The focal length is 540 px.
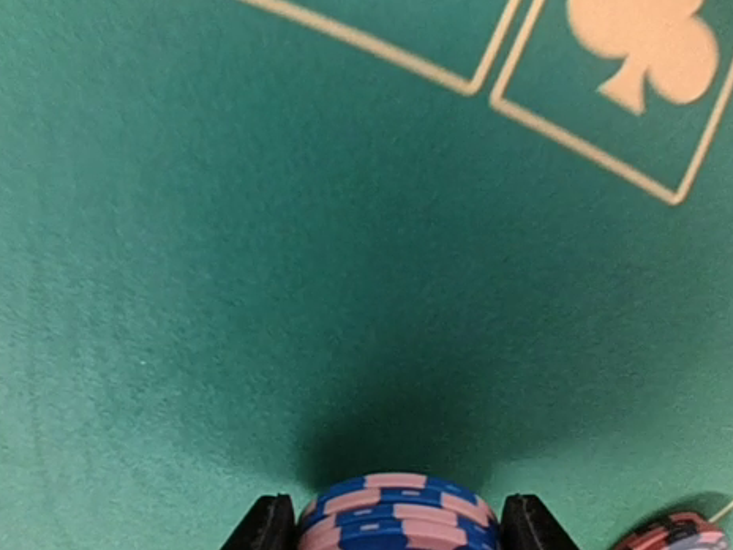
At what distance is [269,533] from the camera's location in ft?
0.26

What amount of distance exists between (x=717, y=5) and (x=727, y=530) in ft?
0.48

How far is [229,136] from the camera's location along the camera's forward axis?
3.21 inches

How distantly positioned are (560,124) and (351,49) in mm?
37

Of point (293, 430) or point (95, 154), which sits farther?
point (293, 430)

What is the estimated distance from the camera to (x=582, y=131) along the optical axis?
0.08 m

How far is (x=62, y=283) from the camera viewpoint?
0.09 m

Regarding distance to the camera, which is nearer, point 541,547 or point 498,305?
point 541,547

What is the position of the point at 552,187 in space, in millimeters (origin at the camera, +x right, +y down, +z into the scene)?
(32, -15, 87)

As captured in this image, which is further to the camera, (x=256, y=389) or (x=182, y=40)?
(x=256, y=389)

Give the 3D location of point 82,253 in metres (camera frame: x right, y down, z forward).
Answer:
(-0.051, -0.003, 0.087)

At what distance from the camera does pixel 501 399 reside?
0.10 meters

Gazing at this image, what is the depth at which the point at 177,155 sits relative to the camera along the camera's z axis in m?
0.08

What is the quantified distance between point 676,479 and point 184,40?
5.78 inches

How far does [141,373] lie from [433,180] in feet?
0.21

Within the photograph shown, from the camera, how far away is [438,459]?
0.11 metres

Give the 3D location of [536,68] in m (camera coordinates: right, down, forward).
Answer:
(0.028, -0.033, 0.080)

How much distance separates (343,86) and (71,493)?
10.8cm

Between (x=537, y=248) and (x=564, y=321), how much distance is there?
0.02 m

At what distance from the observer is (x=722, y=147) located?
0.282ft

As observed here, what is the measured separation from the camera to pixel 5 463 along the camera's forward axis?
0.10 m
